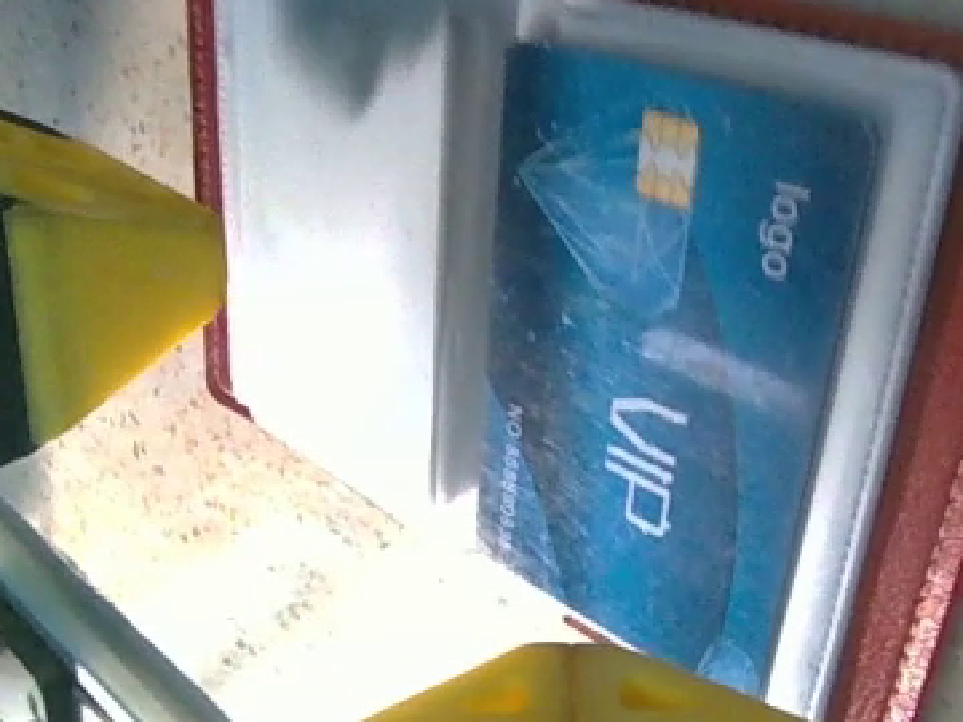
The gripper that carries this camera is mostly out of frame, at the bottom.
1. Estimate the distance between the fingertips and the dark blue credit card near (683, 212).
I estimate 6.2 centimetres.
